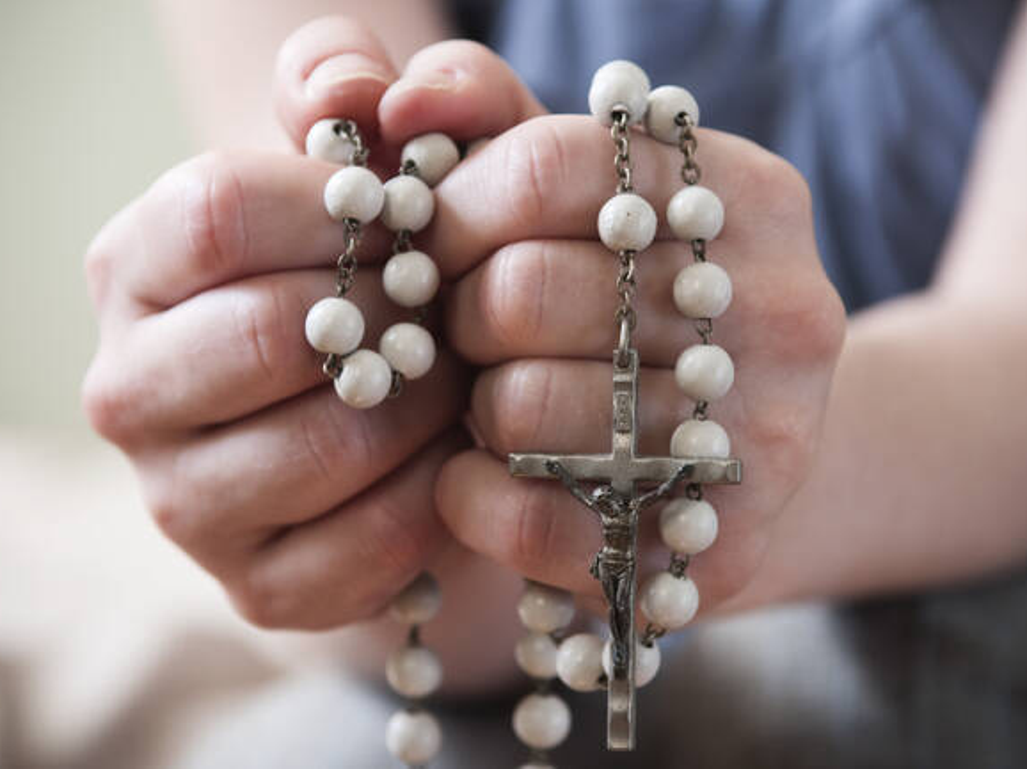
<question>Do you think the surface at 878,460 or the rosary is closer to the camera?</question>
<answer>rosary</answer>
<question>The surface at 926,638 further away than the silver metal crucifix at 622,523?</question>
<answer>yes</answer>
<question>Distance of the surface at 359,110 from the lens? [inches] A rough figure will do.</question>
<answer>7</answer>
<question>The surface at 233,285 is how far from the camera? [inches] A rough figure will do.</question>
<answer>7</answer>
